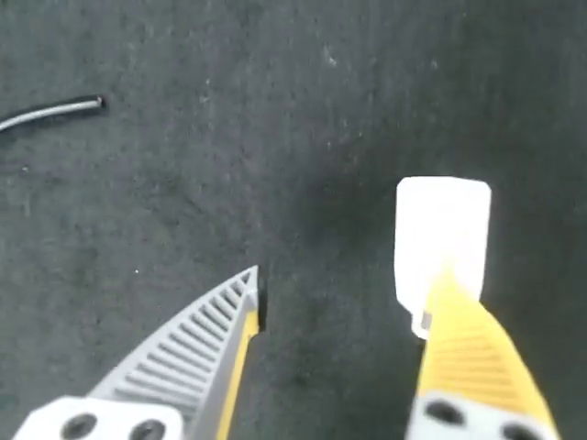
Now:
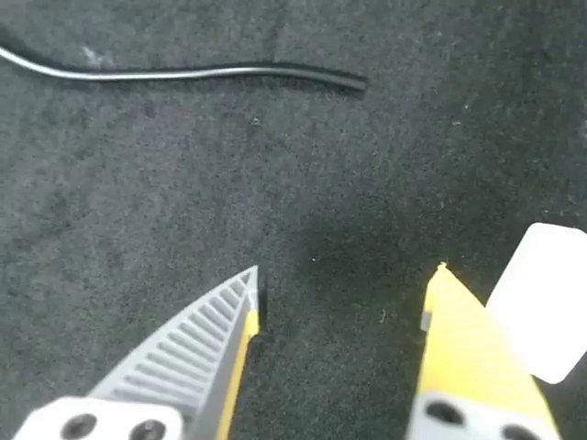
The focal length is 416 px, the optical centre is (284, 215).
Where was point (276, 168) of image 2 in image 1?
[63, 203]
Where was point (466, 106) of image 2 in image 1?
[207, 81]
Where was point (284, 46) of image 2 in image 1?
[20, 96]
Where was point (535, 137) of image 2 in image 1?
[284, 83]
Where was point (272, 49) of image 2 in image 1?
[10, 103]
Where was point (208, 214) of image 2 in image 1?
[23, 268]
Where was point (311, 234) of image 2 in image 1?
[123, 249]
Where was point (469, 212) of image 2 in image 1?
[257, 174]
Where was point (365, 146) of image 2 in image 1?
[133, 152]
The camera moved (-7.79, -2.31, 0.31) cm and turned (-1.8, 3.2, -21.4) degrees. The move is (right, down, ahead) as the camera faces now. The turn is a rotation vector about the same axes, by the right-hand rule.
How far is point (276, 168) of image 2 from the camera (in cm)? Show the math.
In image 1: (63, 203)
Lens distortion: small
With the camera's turn undone = (63, 203) rotated by (1.8, -3.2, 21.4) degrees = (55, 102)
Disparity in x = 55 - 276 = -221 px
Pixels from centre = 55 - 284 = -229 px
Depth = (focal length × move right - pixels from centre × move ahead) / disparity = (416 × (-7.79) - (-229) × 0.31) / (-221) = (-3240.64 - (-70.99)) / (-221) = -3169.65 / (-221) = 14.3 cm
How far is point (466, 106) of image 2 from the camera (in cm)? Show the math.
In image 1: (207, 81)
Lens distortion: small
With the camera's turn undone = (207, 81) rotated by (1.8, -3.2, 21.4) degrees = (240, 42)
Disparity in x = 240 - 466 = -226 px
Pixels from centre = 240 - 284 = -44 px
Depth = (focal length × move right - pixels from centre × move ahead) / disparity = (416 × (-7.79) - (-44) × 0.31) / (-226) = (-3240.64 - (-13.64)) / (-226) = -3227 / (-226) = 14.3 cm
